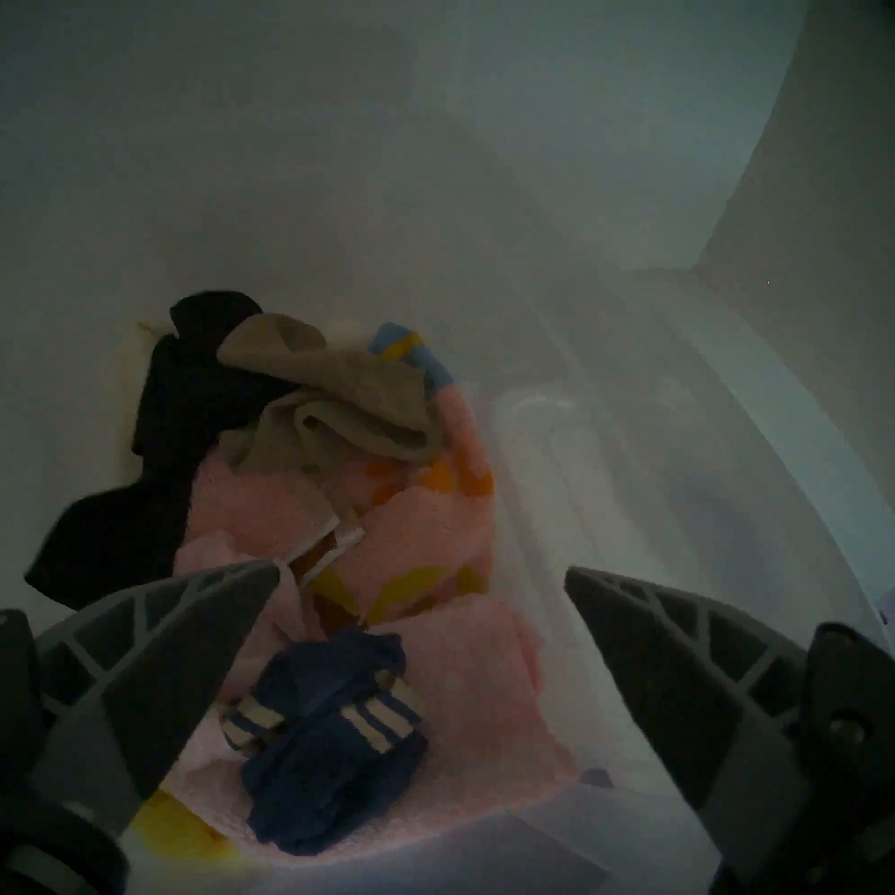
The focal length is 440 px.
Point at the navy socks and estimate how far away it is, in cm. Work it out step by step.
Position in the image: (333, 739)
Edges: (300, 643), (352, 831)
Apparent size = sqrt((352 - 300)^2 + (831 - 643)^2) = 195 px
Real size ≈ 7.7 cm
Depth = focal length * real size / apparent size = 440 * 7.7 / 195 = 17.4 cm
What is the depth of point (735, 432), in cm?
42.1
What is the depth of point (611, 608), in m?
0.089
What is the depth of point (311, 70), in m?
0.334
